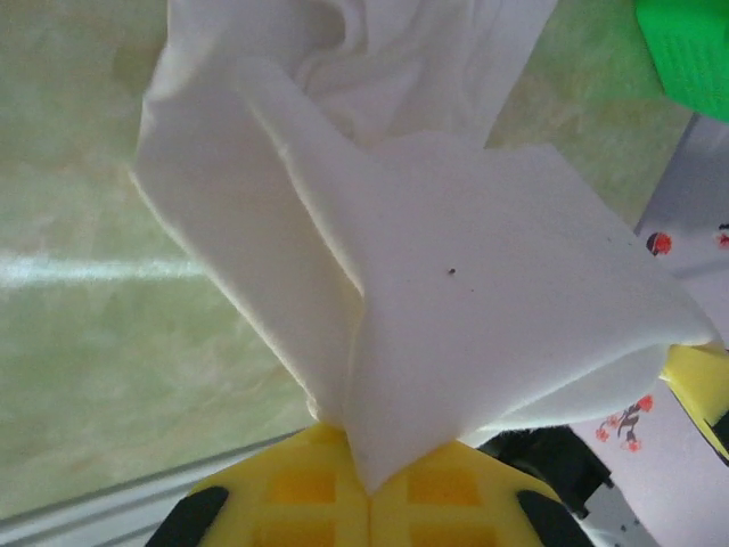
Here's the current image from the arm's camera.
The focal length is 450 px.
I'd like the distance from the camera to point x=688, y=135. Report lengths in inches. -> 25.0
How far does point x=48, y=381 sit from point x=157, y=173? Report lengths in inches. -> 4.8
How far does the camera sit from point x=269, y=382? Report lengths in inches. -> 12.5
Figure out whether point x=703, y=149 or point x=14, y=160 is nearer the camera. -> point x=14, y=160
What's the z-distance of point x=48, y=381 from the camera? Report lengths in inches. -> 8.7
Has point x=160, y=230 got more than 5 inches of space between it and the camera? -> Yep
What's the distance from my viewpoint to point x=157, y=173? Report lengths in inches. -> 7.8
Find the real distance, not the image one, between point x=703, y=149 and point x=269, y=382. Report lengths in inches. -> 26.5
